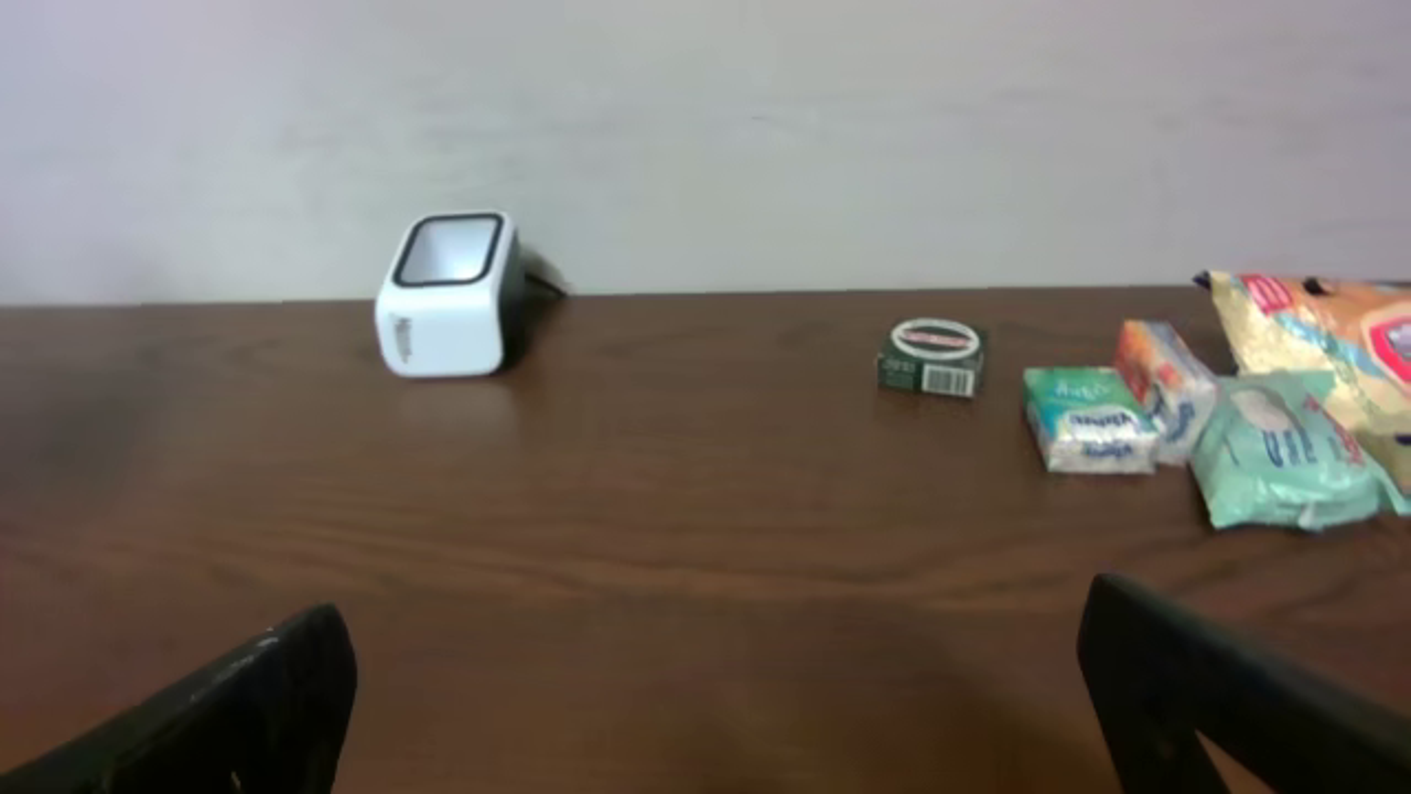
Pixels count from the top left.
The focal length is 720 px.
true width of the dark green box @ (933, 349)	60 mm
